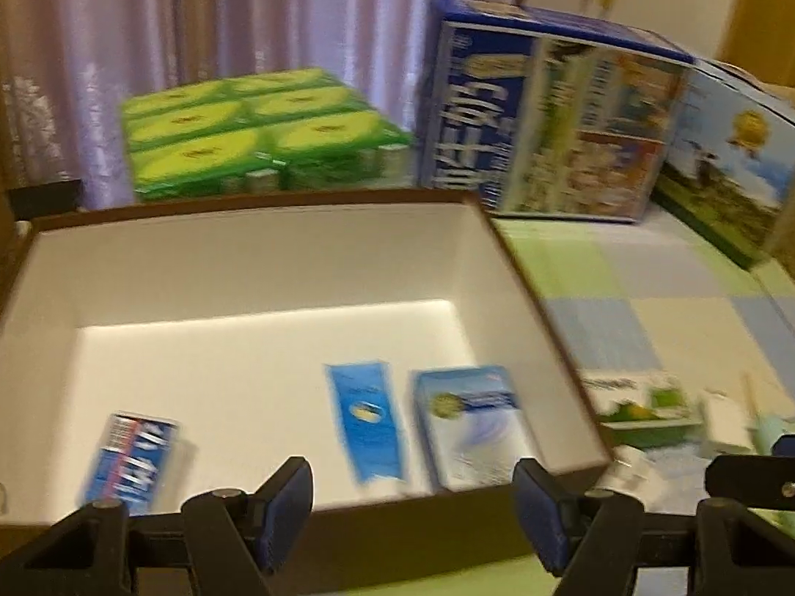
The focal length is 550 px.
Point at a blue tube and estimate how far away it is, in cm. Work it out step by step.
Pixel: (367, 429)
Endpoints: (340, 428), (395, 417)
Size in pixels = sqrt((395 - 340)^2 + (428 - 417)^2) = 56 px
Actual size: about 4.0 cm
Depth = focal length * actual size / size in pixels = 550 * 4.0 / 56 = 39.3 cm
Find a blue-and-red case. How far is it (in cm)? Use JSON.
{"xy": [136, 460], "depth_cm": 30.6}
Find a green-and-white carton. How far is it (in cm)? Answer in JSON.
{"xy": [643, 396], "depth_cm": 39.6}
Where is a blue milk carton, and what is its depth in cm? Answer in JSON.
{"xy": [551, 111], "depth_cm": 50.8}
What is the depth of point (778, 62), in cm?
63.4
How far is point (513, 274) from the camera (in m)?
0.36
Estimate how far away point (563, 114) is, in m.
0.51
